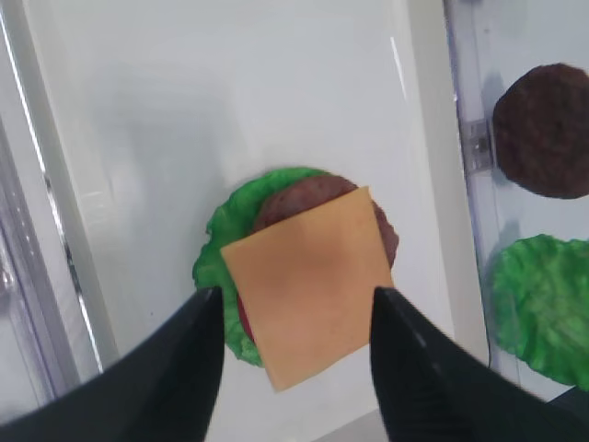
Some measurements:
Operator: Do you have the grainy patty in sight?
Robot: yep
